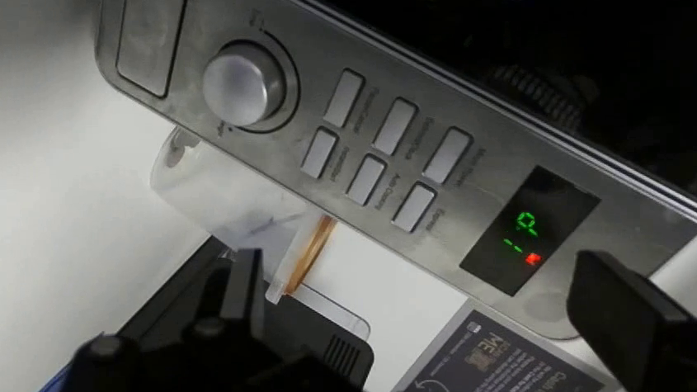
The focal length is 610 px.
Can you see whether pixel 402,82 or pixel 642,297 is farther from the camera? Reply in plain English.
Pixel 402,82.
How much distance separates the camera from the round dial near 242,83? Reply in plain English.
That's 9 in.
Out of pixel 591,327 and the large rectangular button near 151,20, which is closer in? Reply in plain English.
Pixel 591,327 is the nearer one.
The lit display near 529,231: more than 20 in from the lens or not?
No
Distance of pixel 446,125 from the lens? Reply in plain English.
8 in.
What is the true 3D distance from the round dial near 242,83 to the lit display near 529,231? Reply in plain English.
It comes to 5 in.
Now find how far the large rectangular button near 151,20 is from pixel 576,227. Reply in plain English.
It's about 7 in.
